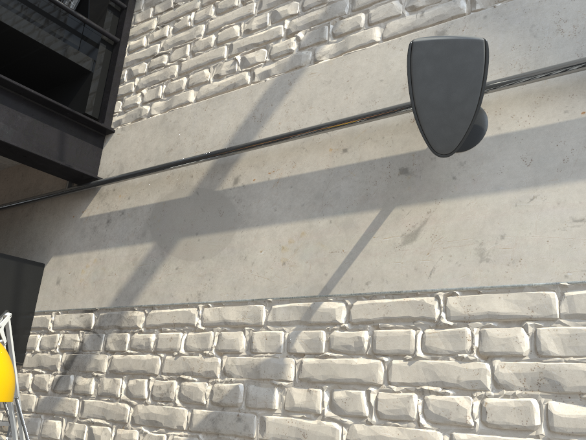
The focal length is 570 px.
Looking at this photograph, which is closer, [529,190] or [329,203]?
[529,190]

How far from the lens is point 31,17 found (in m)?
2.47

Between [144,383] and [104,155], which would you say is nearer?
[144,383]

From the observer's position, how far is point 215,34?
89.4 inches

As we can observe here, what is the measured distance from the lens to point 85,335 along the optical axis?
219cm

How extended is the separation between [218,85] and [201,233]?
58 centimetres

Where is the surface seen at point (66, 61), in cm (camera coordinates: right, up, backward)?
(-98, 68, -245)

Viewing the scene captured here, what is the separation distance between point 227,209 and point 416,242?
0.71 meters

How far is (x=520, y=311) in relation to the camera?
130 centimetres

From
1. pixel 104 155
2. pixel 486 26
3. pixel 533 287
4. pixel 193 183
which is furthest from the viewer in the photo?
pixel 104 155

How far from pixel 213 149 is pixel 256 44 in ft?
1.40

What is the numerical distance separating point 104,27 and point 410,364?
6.72 ft

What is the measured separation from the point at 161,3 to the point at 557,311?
6.97 ft

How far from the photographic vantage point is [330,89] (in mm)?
1818

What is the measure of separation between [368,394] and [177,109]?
4.44 feet

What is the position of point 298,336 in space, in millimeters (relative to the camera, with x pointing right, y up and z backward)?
(17, -327, -1630)

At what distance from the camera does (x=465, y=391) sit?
133 centimetres

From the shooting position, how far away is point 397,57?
1.70 metres

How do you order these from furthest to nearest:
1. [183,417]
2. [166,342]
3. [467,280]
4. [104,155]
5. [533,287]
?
[104,155], [166,342], [183,417], [467,280], [533,287]

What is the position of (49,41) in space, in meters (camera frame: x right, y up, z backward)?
(-1.02, 0.74, -2.37)

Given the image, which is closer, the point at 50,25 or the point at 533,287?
the point at 533,287

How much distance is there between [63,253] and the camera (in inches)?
96.0

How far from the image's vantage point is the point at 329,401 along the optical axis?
1530 millimetres
